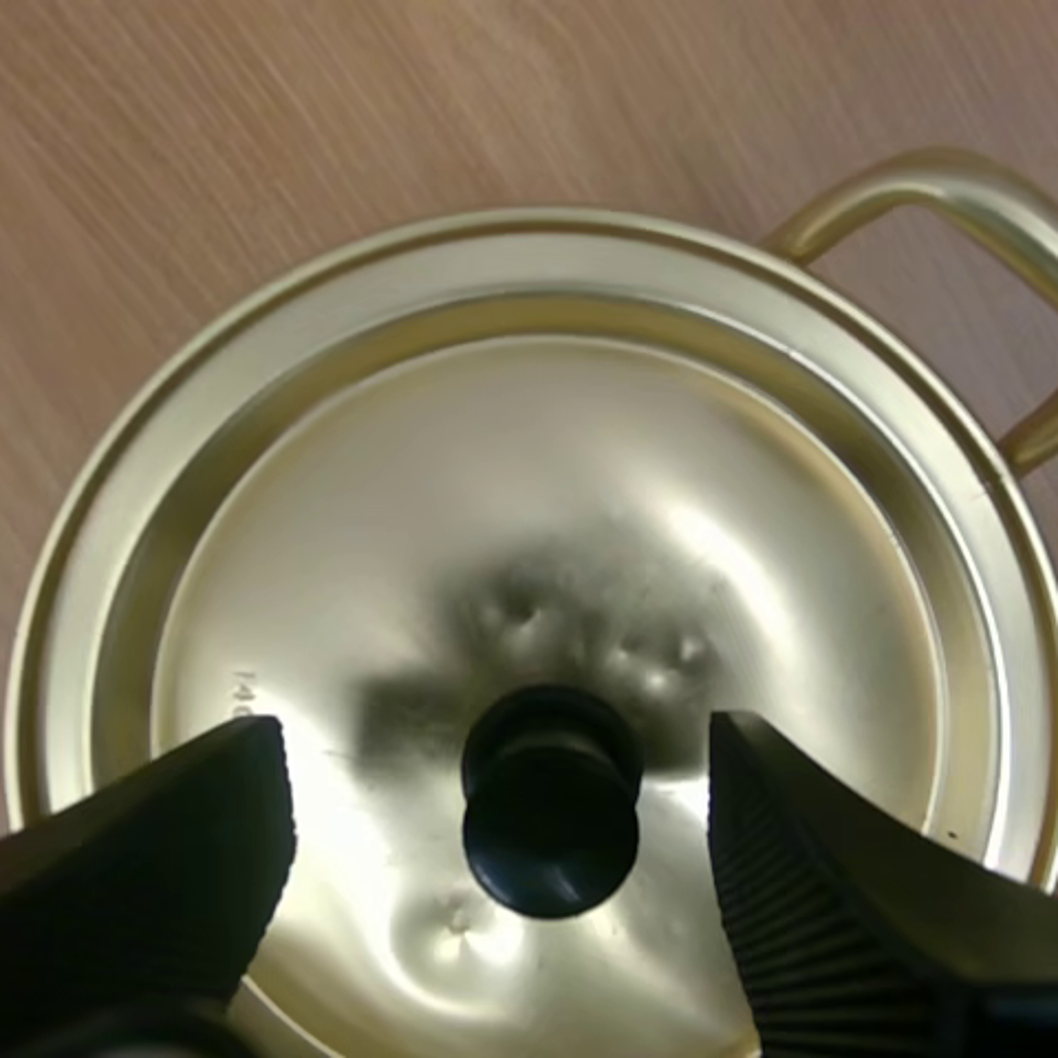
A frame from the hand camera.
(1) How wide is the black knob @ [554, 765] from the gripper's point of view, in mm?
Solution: Around 22 millimeters
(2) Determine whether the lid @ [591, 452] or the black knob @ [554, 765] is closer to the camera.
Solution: The black knob
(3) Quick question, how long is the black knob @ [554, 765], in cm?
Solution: Around 3.4 centimeters
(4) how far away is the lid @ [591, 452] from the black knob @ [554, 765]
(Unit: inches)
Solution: Around 2.1 inches
